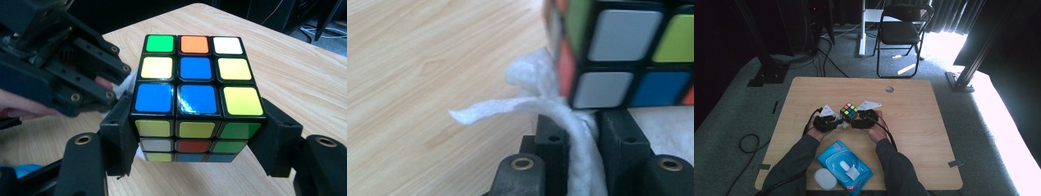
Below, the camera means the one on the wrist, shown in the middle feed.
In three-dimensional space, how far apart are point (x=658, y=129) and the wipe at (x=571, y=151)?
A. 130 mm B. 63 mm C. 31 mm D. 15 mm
C.
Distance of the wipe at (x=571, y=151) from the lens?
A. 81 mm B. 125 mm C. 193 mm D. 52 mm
A.
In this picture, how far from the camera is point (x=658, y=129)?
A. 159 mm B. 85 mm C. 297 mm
B.
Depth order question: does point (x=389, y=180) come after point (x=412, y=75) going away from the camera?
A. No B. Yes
A.
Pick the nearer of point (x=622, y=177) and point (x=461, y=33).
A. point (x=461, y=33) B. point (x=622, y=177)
B.
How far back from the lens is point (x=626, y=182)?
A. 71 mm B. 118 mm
A.
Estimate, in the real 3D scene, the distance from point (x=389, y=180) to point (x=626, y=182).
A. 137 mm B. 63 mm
A.
